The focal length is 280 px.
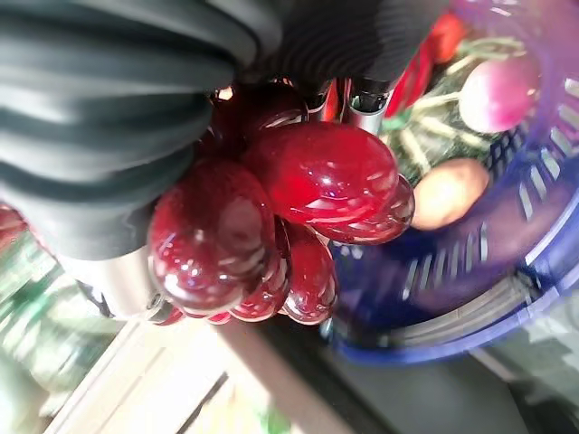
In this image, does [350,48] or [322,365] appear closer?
[350,48]

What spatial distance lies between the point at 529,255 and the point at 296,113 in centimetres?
19.7

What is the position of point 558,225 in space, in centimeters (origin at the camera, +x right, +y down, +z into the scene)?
(17.4, -0.6, 17.8)

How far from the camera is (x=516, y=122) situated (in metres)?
0.29

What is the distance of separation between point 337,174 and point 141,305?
0.06 meters

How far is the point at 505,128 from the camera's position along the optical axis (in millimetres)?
296

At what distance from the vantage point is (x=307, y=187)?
0.210 feet

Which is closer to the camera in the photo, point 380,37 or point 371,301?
point 380,37

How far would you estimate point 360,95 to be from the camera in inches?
3.77

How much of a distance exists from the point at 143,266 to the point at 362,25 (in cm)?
7.1

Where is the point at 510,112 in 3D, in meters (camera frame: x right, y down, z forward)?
(0.230, -0.120, 0.282)

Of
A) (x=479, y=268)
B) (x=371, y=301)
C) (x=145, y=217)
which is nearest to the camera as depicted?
(x=145, y=217)

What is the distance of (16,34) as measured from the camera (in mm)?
34

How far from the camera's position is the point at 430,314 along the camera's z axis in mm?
263

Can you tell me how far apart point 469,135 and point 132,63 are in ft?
1.25

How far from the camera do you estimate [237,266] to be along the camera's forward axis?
6.1 centimetres

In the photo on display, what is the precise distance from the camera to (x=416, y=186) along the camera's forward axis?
1.190ft

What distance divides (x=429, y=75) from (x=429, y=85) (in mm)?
16

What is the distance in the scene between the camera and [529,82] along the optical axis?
26.5cm

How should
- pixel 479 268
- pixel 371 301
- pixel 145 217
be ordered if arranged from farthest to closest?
pixel 371 301
pixel 479 268
pixel 145 217

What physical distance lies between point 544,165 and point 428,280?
0.456ft

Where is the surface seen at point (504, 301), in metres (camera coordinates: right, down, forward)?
(0.161, 0.047, 0.205)

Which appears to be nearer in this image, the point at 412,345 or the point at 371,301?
the point at 412,345
